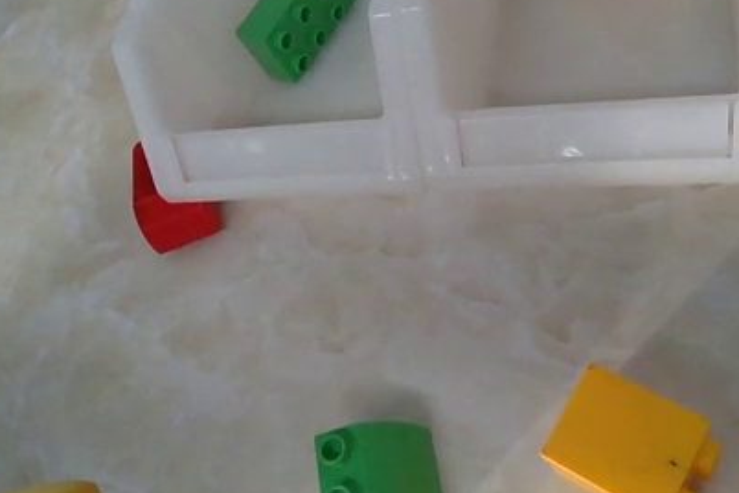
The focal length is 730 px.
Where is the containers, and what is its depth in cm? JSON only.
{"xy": [578, 138], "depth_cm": 24.4}
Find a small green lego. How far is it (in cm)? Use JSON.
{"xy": [383, 479], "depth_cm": 22.7}
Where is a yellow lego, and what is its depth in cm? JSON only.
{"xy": [631, 442], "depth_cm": 20.4}
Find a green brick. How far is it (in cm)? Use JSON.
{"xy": [300, 6], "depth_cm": 33.0}
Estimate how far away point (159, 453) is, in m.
0.28
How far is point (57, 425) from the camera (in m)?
0.30
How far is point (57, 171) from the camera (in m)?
0.38
